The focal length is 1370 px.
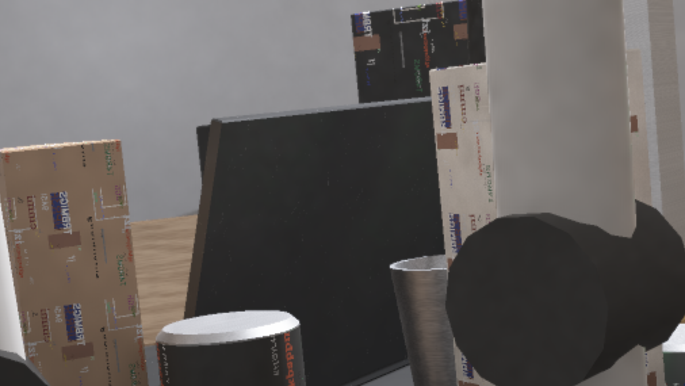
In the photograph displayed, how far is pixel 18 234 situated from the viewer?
0.670 m

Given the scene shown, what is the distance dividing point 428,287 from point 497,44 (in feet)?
1.092

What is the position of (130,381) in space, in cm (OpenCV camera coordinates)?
(-10.9, 9.7, 69.7)

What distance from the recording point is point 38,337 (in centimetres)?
67.5

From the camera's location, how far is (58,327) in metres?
0.680

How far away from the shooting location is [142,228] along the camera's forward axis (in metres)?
2.556

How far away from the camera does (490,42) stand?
53.5 cm

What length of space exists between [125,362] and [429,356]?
22.9 cm

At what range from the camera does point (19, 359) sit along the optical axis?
51.6 centimetres

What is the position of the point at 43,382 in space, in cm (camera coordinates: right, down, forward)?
(-11.2, 7.1, 51.1)

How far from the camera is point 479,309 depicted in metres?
0.532

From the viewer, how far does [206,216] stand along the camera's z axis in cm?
81.6

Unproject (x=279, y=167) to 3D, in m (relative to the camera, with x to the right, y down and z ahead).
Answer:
(-0.040, -0.016, 0.867)

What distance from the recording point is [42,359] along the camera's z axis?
0.676 m
